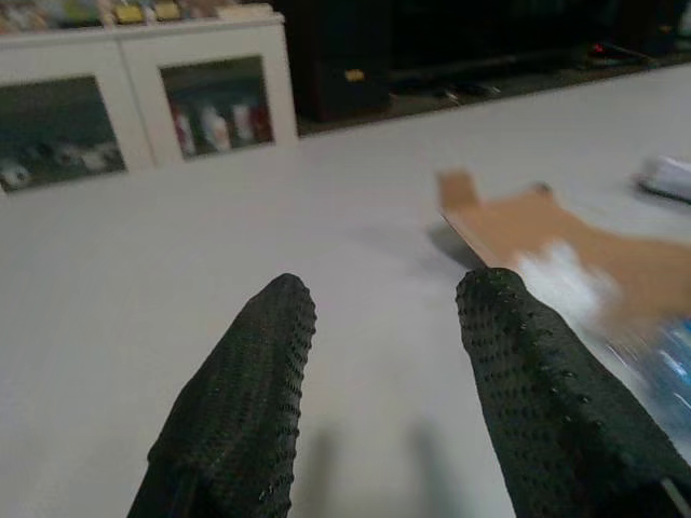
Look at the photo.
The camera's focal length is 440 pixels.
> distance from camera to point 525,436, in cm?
It's roughly 6.8 centimeters from the lens.
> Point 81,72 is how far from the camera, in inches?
Roughly 33.6 inches.
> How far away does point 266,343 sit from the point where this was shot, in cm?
I'd estimate 7.1 centimeters.
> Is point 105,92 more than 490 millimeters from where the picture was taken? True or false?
true
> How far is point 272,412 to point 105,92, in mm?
approx 1019 millimeters
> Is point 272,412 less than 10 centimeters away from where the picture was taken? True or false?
true
